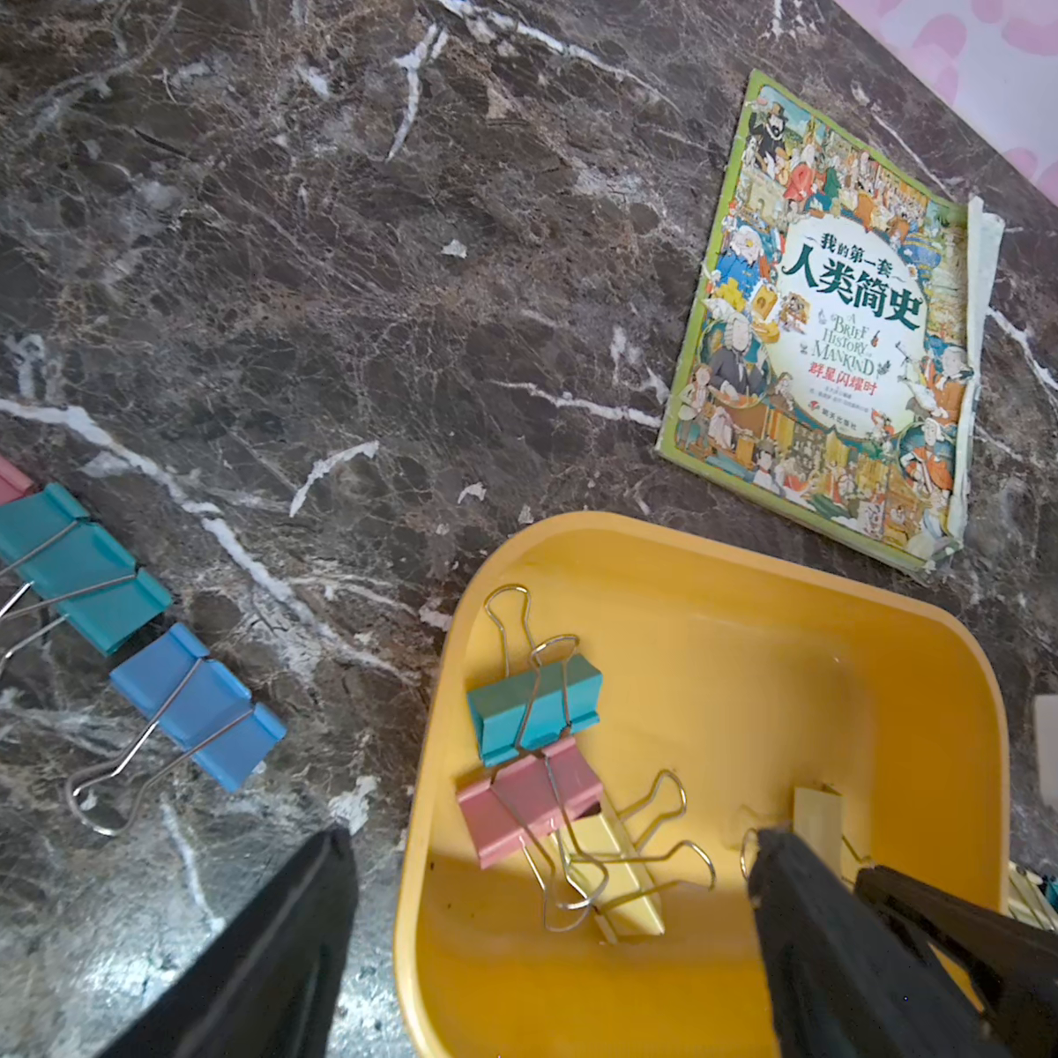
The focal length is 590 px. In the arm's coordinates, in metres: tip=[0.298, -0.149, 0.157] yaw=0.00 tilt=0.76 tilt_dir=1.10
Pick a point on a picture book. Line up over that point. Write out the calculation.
Picture book: at (829, 358)
Where the gripper would land: (442, 773)
Offset right in the picture ≈ 0.217 m
Offset up in the picture ≈ 0.179 m
Picture right, in the arm's axes = (cos(yaw), sin(yaw)) = (cos(0.00), sin(0.00)) = (1.000, 0.000)
Picture up, in the arm's axes = (-sin(yaw), cos(yaw)) = (0.000, 1.000)
Move = offset right × picture right + offset up × picture up = 0.217 × (1.000, 0.000) + 0.179 × (0.000, 1.000) = (0.217, 0.179) m
New position = tip + move = (0.298, -0.149) + (0.217, 0.179) = (0.515, 0.030) m
Distance to move = √(0.217² + 0.179²) = 0.281 m
Lined up before the move (within 0.02 m)? 0.281 ≥ 0.02, so no
